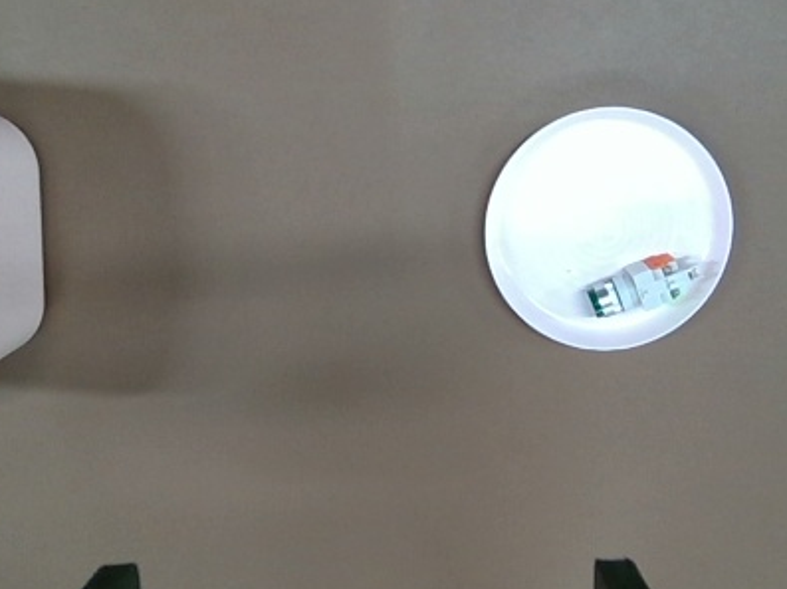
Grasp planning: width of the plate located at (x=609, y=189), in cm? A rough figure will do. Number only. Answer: 18
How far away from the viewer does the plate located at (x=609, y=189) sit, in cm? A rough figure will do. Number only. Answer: 58
